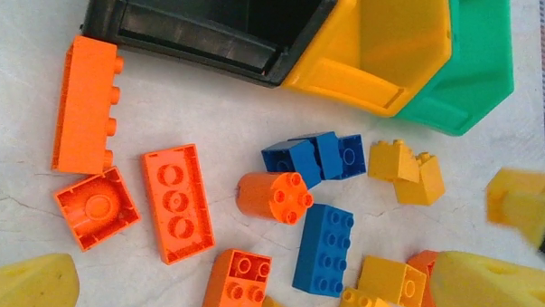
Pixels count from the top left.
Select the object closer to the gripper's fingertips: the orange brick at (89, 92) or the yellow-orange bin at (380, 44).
the orange brick
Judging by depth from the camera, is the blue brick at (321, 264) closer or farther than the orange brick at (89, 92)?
farther
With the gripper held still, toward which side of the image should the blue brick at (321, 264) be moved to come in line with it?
left
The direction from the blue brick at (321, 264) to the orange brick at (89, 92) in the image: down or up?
up
